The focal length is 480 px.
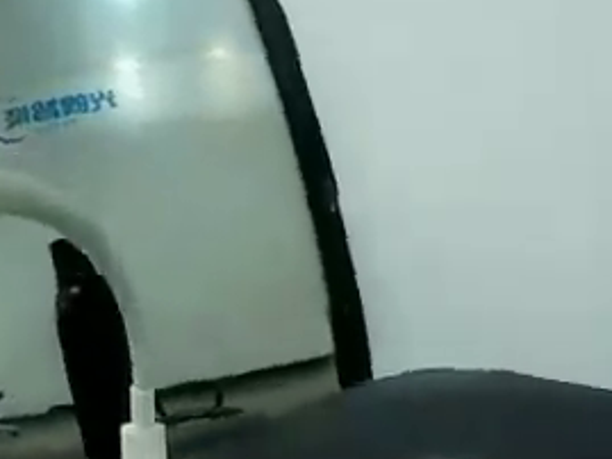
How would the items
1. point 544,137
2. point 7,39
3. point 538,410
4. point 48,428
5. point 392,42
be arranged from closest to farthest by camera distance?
point 538,410
point 544,137
point 392,42
point 48,428
point 7,39

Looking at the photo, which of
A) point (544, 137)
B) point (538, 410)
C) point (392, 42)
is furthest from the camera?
point (392, 42)

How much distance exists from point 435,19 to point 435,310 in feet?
1.161

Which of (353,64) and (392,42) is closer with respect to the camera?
(392,42)

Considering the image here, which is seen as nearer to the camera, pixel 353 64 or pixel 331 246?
pixel 353 64

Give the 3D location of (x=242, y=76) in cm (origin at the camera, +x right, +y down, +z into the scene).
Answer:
(-10.3, -28.6, 86.1)

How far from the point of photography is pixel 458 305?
56.7cm

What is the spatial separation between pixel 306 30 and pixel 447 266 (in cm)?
46.4

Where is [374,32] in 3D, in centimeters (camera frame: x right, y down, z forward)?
(10.8, -26.7, 62.0)

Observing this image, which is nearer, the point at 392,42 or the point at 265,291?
the point at 392,42

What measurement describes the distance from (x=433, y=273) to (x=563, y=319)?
0.703 feet

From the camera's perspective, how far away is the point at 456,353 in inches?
22.77

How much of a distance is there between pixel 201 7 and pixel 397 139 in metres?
0.495

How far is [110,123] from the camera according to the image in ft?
2.507

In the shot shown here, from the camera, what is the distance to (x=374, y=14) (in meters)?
0.607

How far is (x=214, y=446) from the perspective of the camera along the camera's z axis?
0.401m

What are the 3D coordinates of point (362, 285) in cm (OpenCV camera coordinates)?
(9.5, 8.8, 78.9)

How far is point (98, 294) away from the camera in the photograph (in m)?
0.356

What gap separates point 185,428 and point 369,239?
0.407 metres

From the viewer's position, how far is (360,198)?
0.753m

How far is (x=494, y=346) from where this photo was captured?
1.679ft

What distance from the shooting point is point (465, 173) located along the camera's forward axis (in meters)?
0.523

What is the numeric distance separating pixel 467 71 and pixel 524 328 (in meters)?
0.266
